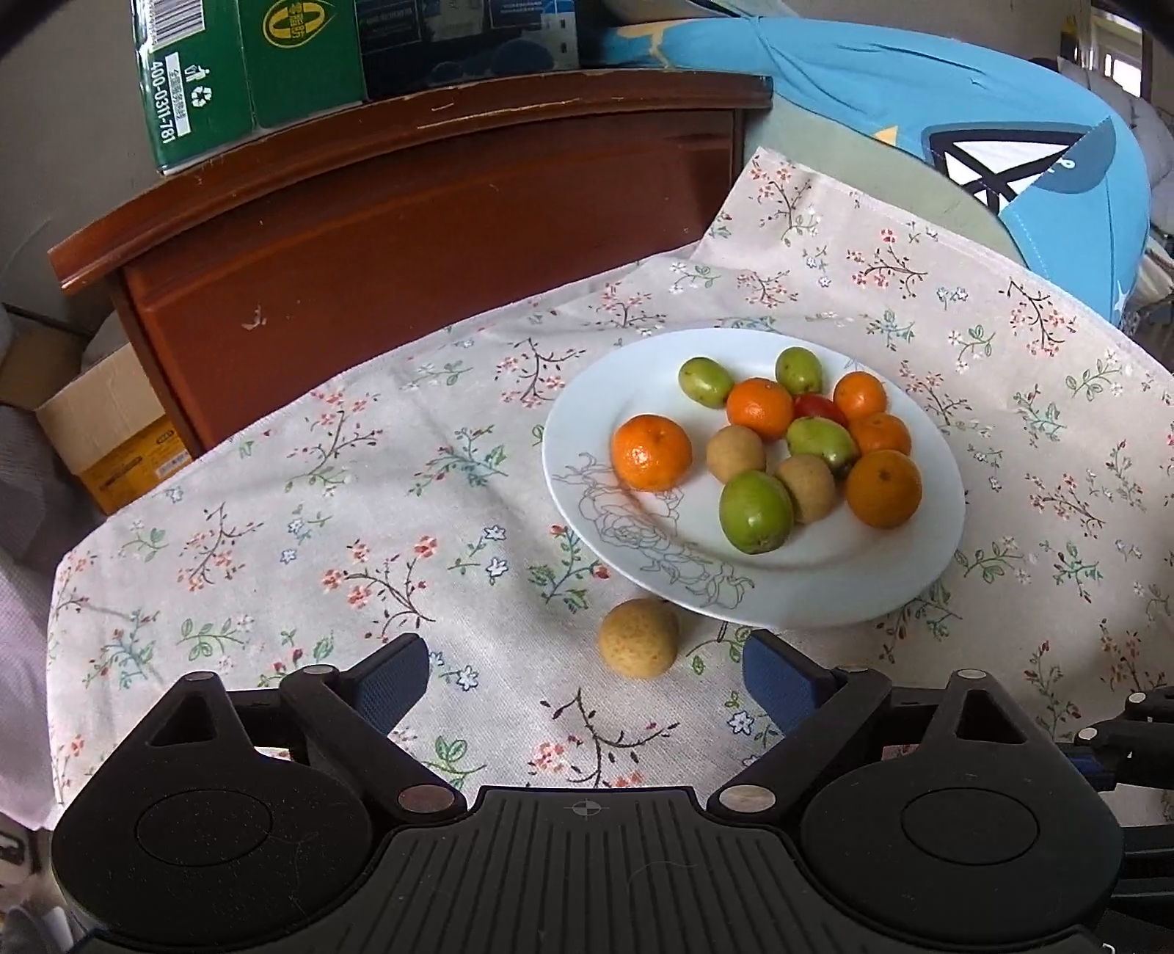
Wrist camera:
Query: How much is the width of the brown fruit? Reply in plain English.
Result: 2.7 cm, roughly.
